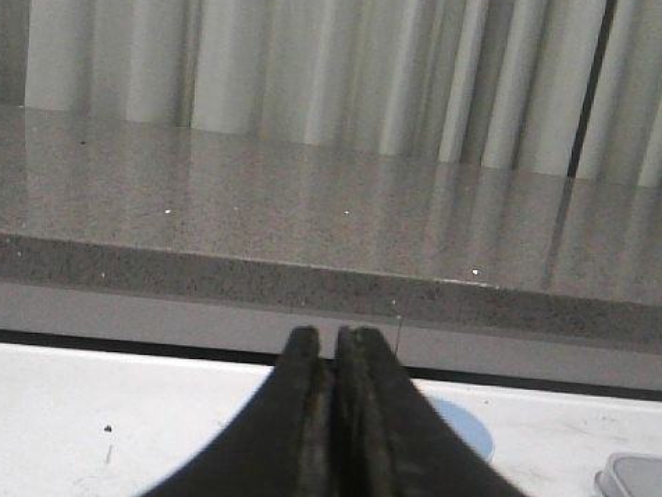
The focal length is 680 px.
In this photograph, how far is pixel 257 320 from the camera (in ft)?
1.967

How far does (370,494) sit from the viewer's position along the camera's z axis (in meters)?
0.080

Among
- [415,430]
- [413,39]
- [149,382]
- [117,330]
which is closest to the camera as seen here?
[415,430]

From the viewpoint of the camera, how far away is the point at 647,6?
3.776ft

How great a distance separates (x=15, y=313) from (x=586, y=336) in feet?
1.627

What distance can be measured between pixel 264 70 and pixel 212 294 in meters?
0.698

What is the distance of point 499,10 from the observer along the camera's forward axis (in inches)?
46.13

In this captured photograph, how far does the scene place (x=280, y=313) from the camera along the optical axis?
1.960 feet

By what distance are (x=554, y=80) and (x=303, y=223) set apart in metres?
0.698

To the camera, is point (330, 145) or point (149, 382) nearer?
point (149, 382)

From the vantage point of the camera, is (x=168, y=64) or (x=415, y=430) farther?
(x=168, y=64)

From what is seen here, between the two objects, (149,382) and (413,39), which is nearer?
(149,382)

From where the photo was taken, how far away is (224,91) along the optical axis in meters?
1.147

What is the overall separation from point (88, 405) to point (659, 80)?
109.5 centimetres

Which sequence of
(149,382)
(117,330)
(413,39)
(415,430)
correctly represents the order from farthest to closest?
1. (413,39)
2. (117,330)
3. (149,382)
4. (415,430)

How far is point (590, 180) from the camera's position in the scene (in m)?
1.209

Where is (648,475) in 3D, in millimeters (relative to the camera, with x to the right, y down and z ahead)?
(207, 147, 450)

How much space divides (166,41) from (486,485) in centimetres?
116.7

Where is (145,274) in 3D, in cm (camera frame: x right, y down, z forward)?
(-15.7, 2.2, 58.1)

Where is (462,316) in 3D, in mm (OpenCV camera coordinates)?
(116, 60, 601)

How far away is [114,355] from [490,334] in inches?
12.91

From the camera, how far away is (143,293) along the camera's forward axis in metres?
0.587

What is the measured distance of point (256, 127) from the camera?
122.4 cm
